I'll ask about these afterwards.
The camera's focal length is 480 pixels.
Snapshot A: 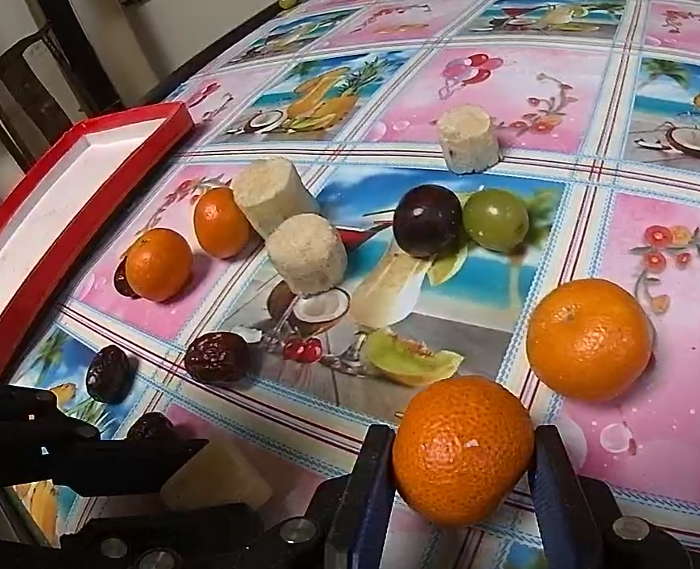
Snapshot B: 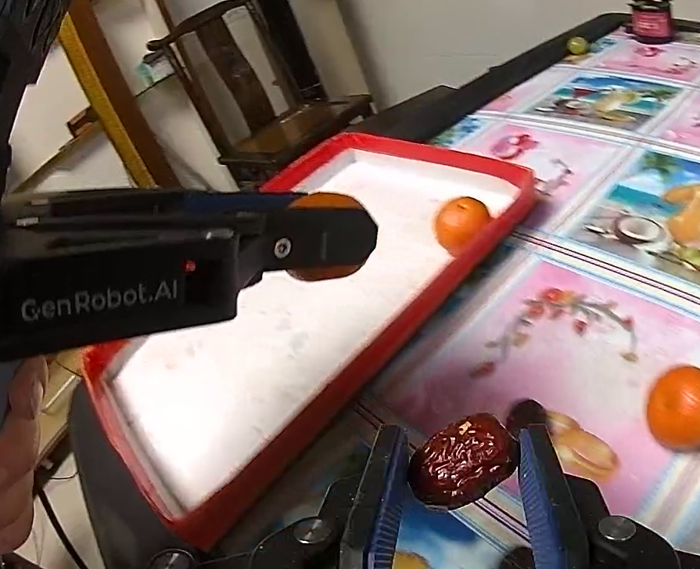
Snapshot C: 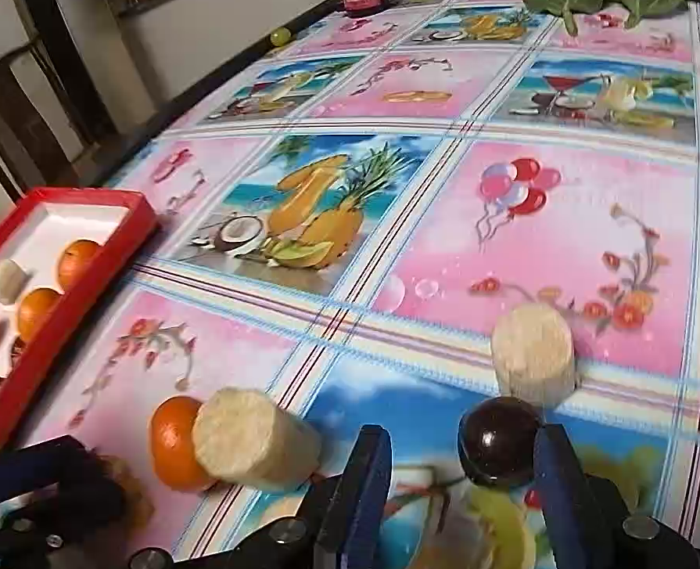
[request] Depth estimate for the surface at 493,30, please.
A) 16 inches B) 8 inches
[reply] A
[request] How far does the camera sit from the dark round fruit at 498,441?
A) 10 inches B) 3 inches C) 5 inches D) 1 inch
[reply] C
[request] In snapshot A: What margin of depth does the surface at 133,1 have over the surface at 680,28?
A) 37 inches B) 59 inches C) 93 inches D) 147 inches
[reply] B
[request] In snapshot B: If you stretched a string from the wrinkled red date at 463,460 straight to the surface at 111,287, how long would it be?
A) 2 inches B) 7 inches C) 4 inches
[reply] C
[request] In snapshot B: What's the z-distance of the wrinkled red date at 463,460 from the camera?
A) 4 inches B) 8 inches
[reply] A
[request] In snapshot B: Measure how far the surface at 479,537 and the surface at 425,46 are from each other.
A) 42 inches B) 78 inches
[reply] B
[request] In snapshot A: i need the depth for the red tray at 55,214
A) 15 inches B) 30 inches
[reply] A
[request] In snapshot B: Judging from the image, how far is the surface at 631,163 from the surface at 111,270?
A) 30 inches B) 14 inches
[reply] B
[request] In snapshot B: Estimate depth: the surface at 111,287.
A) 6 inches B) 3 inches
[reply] B
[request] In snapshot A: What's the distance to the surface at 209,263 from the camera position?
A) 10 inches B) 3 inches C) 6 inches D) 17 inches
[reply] A
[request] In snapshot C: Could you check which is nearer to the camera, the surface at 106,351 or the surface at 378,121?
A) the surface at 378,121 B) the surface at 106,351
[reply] B
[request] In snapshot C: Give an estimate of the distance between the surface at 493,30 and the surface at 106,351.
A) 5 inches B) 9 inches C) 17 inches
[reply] C
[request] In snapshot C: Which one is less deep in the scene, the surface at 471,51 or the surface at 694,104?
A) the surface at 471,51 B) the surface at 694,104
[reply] B
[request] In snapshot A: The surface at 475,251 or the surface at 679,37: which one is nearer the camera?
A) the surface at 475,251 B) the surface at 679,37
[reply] A
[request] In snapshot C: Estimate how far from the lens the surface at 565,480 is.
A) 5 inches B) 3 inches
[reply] B
